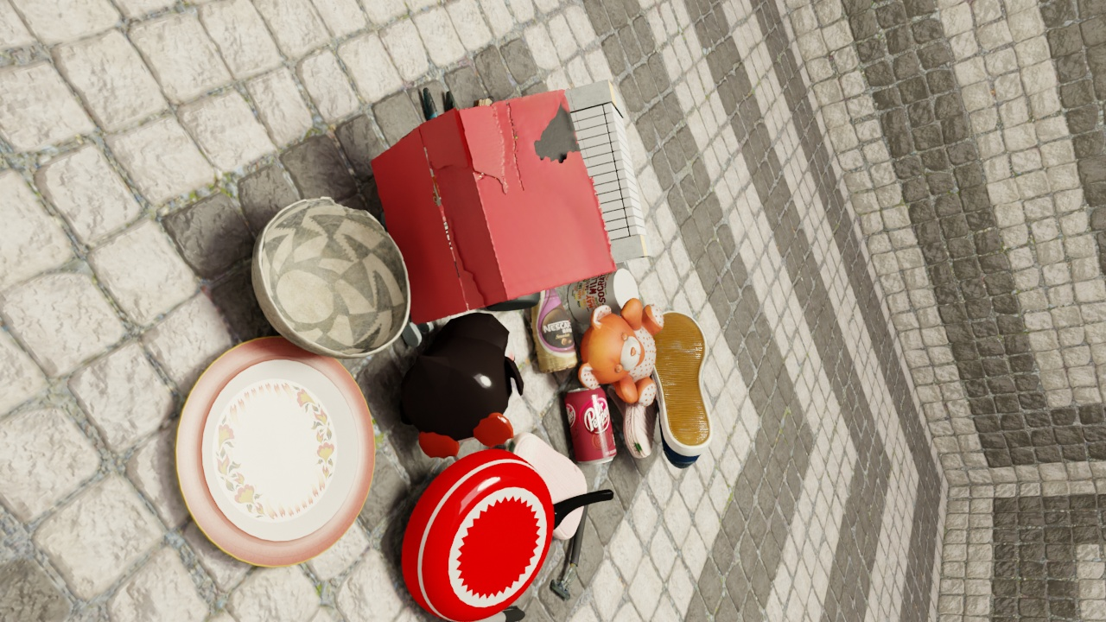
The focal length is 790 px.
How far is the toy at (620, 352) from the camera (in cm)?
121.0
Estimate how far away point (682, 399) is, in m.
1.286
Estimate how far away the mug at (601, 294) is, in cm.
129.6
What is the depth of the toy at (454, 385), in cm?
96.7
